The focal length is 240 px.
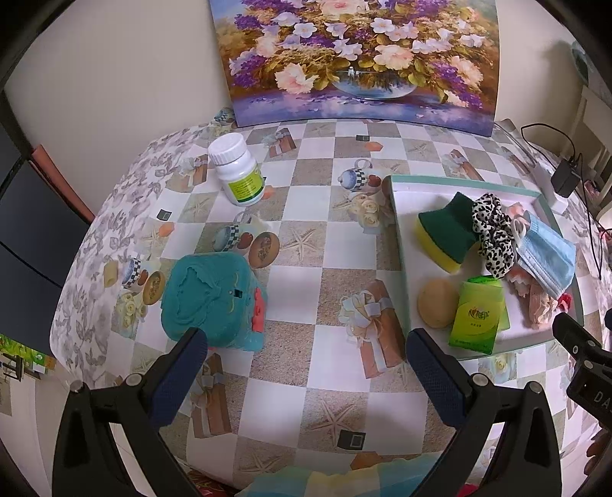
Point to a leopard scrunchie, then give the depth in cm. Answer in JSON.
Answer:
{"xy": [492, 233], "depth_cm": 20.3}

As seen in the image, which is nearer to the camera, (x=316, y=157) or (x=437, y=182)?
(x=437, y=182)

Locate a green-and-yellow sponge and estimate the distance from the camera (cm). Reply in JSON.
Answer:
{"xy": [444, 237], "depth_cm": 22.6}

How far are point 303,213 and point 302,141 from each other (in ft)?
0.60

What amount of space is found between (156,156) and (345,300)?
0.63 metres

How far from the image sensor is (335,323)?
23.9cm

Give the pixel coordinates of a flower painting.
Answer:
(360, 57)

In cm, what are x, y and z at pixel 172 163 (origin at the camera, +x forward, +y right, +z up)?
(46.2, -31.7, 23.7)

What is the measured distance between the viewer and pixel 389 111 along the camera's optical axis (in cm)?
39.0

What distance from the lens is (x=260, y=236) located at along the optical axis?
0.31 meters

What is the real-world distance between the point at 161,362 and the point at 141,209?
1.518 feet

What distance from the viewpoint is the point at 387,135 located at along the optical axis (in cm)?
37.5

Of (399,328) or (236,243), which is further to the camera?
(236,243)

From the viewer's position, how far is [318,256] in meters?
0.28

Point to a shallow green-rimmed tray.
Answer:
[401,229]

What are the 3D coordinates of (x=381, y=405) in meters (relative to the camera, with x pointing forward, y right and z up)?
(0.189, 0.074, -0.139)

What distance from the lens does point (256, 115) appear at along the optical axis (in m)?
0.45

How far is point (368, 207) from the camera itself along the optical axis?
0.30 meters

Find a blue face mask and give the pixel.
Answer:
(547, 260)

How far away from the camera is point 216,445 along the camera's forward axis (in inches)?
7.22

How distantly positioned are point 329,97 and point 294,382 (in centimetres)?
49.9

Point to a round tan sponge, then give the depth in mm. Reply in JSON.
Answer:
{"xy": [436, 302], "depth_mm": 213}

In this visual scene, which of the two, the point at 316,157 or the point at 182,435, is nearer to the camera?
the point at 182,435
